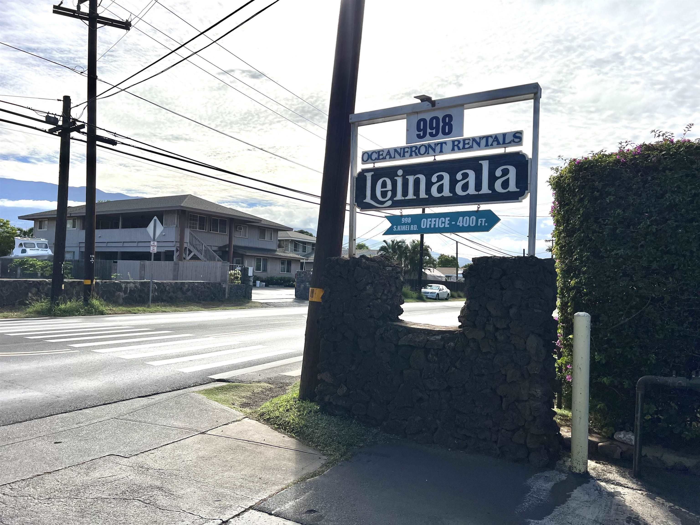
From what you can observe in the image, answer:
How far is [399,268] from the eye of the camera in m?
6.51

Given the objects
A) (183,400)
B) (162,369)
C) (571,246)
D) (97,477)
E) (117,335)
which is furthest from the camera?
(117,335)

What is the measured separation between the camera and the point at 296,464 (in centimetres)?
488

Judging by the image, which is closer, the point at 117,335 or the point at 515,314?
the point at 515,314

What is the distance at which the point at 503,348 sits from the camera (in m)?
5.04

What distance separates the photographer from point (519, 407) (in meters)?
4.96

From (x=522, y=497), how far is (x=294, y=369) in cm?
625

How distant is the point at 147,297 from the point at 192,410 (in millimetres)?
18285

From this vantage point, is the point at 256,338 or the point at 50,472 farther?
the point at 256,338

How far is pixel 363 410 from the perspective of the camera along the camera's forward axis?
19.4 ft

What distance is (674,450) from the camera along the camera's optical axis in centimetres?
507

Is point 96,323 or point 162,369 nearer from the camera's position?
point 162,369

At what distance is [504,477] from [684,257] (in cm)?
265

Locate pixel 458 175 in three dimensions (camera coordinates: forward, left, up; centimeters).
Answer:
(594, -121, 97)

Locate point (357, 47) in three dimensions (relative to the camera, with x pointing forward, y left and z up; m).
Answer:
(6.99, -0.10, 2.83)

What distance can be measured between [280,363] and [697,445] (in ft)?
24.2

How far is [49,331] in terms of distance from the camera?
1385 cm

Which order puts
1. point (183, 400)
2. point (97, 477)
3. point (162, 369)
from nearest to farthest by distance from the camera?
1. point (97, 477)
2. point (183, 400)
3. point (162, 369)

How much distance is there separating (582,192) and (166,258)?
38.9 m

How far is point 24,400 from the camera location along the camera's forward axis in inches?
276

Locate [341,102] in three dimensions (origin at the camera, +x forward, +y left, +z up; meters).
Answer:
(6.88, 0.11, 2.08)

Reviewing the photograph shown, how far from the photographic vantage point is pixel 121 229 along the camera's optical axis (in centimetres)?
4103

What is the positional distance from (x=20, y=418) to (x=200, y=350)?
18.3ft
